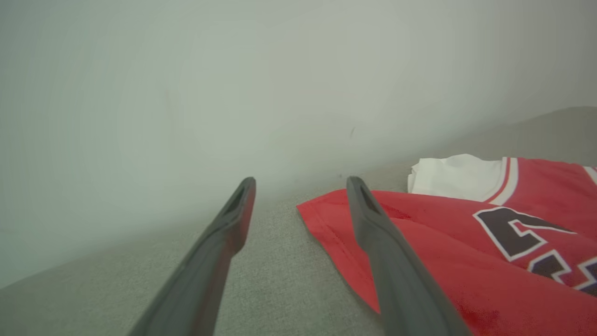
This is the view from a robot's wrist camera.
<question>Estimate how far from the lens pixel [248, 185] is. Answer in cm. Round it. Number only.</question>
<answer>10</answer>
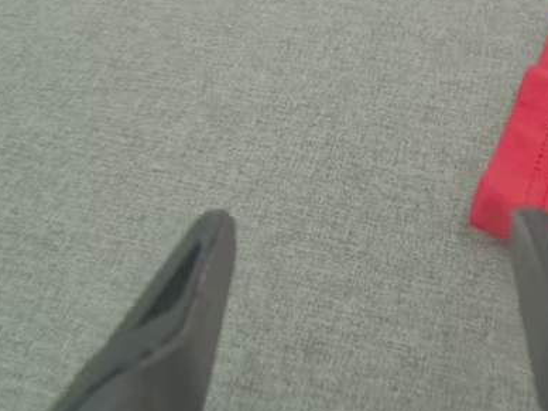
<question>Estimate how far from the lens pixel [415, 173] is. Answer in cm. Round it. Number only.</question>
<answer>20</answer>
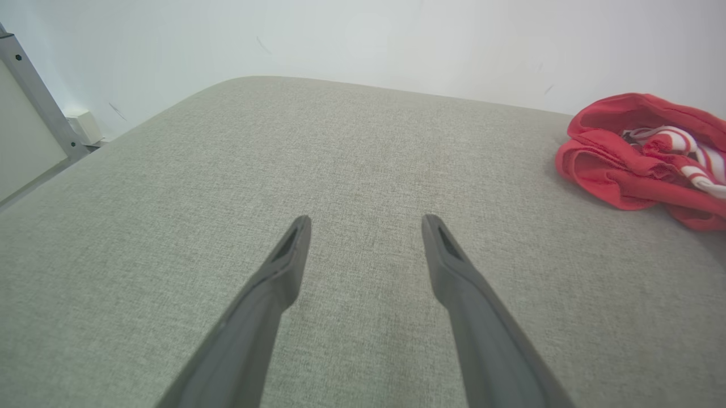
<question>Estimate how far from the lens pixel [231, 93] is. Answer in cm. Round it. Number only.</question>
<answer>36</answer>
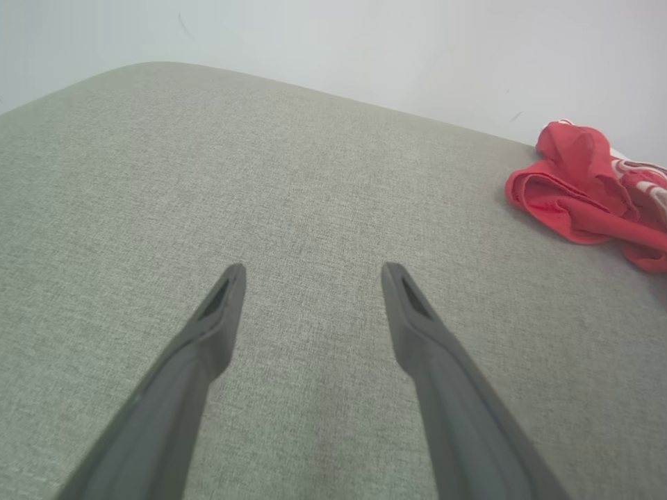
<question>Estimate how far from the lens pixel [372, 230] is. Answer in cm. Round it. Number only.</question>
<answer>23</answer>
